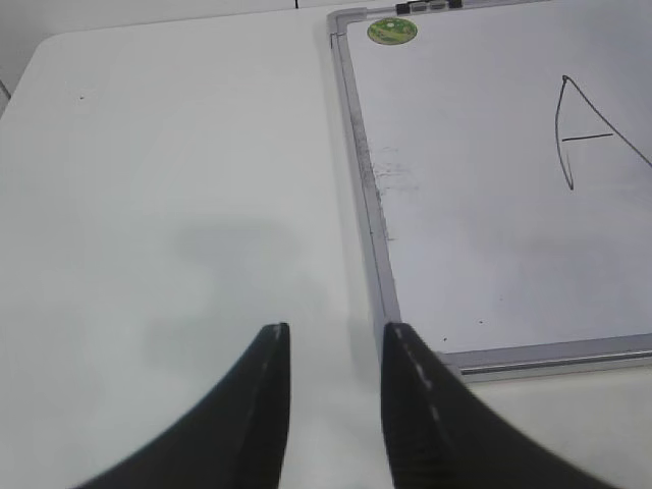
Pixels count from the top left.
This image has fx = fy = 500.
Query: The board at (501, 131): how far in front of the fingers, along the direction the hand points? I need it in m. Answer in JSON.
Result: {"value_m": 0.343}
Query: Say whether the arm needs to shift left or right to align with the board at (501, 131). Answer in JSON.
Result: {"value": "right"}
